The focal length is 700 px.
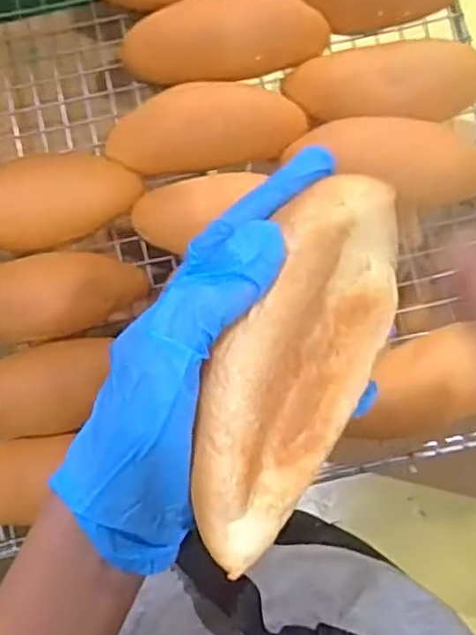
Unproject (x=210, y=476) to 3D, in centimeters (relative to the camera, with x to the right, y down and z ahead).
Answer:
(-1.0, 5.8, 25.2)

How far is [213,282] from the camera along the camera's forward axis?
243mm

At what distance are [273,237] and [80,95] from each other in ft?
1.263

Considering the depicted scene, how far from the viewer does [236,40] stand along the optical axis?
0.526 meters

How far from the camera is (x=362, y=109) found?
1.900 feet

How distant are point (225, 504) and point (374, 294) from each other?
0.094 meters

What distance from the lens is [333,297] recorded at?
0.262 m

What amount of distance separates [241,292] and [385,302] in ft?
0.196

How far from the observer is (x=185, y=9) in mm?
513

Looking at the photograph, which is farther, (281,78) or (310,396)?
(281,78)

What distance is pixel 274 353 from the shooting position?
9.80 inches

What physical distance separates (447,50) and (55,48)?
13.17 inches

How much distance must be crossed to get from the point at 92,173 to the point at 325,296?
0.329m

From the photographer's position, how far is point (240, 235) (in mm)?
243

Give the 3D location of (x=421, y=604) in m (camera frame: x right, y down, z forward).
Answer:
(0.111, 0.176, 0.434)

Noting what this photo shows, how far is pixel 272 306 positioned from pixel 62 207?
33.4 centimetres

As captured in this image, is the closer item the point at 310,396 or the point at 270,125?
the point at 310,396

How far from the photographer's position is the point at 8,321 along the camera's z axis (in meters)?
0.504

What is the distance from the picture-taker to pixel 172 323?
242mm

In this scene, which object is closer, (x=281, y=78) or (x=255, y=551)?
(x=255, y=551)

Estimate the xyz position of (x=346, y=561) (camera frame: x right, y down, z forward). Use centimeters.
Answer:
(6.9, 15.8, 45.6)
